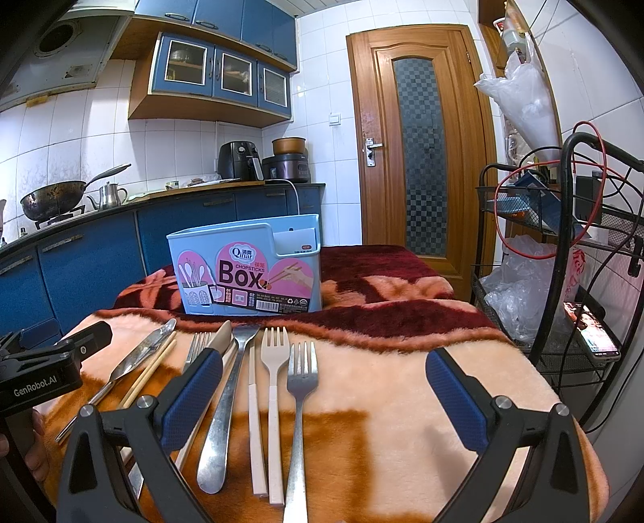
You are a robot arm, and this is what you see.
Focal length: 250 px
> What's the camera's distance to the spot at 350,372 in centimetres? Tell me briefly.
That's 18.0 centimeters.
> I want to know how far the spot at 370,73 is from the camera. Answer in centimetres. Tell me briefly.
The camera is 110.5 centimeters from the spot at 370,73.
> how far away is the spot at 449,281 from the spot at 194,318
Answer in centimetres. Tell me briefly.
That's roughly 144.9 centimeters.
> Please report how much more distance separates the camera from the spot at 343,138 than from the spot at 194,318. Answer in centimetres. Tell me briefly.
115.9 centimeters more distance.
> How much is the distance from the spot at 139,360 to the spot at 453,277 in centimetres? Tell me briefly.
My estimate is 153.4 centimeters.
> Work out which of the spot at 139,360 and the spot at 449,281 is closer to the camera. Tell me briefly.
The spot at 139,360 is nearer.
> how far apart the spot at 370,73 and the spot at 350,372
Answer in centimetres. Tell me briefly.
It comes to 164.8 centimeters.
